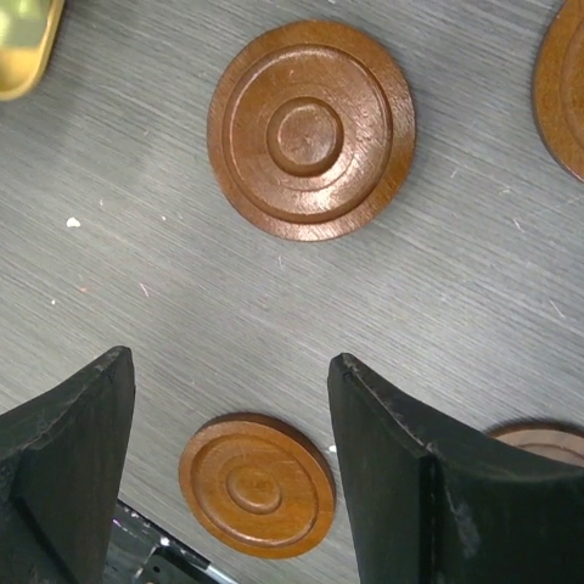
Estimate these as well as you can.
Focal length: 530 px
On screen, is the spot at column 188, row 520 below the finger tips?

Yes

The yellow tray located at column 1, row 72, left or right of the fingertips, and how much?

14 cm left

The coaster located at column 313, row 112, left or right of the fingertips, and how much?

4 cm right

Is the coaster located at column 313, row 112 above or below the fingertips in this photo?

Above

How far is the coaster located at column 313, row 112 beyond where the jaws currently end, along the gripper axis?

Around 16 cm

